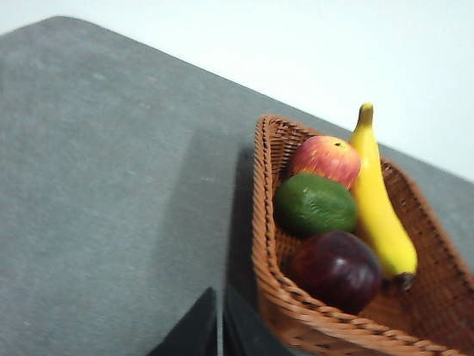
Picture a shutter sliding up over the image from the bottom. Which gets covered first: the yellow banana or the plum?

The plum

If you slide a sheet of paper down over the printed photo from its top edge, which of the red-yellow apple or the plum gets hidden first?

The red-yellow apple

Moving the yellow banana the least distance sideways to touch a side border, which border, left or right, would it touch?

Right

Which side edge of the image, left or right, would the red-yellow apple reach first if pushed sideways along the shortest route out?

Right

